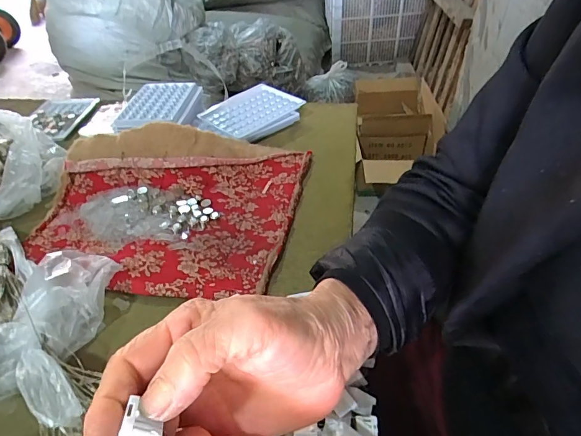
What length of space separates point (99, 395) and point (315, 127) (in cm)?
47.0

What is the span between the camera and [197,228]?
1.310 ft

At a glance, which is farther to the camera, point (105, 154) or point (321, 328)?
point (105, 154)

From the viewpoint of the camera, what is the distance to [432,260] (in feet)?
0.93

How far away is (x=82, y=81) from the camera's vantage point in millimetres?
1541

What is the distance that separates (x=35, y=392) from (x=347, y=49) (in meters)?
2.82

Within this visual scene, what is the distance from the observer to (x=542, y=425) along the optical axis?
0.26 metres

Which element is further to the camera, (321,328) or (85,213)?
(85,213)

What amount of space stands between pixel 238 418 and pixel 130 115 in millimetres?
441

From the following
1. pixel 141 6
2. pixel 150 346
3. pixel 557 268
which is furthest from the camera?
pixel 141 6

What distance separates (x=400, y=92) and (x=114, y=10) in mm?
1216

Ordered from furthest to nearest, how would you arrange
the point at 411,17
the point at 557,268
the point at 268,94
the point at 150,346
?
the point at 411,17
the point at 268,94
the point at 557,268
the point at 150,346

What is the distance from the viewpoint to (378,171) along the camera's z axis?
141.8cm

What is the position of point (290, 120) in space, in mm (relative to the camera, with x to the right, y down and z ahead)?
(0, -139, 560)

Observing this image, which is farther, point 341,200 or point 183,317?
point 341,200

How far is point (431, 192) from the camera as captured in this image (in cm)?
31.9

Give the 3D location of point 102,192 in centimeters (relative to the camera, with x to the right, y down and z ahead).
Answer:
(-21.6, -3.0, 43.7)

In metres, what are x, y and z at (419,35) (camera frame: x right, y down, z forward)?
(0.816, -1.157, 2.562)

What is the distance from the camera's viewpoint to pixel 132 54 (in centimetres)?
142.6

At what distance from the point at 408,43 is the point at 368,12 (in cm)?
33.6

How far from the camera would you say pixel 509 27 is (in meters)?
1.15

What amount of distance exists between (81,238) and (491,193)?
37.1 centimetres

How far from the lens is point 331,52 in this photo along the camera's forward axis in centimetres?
272.7
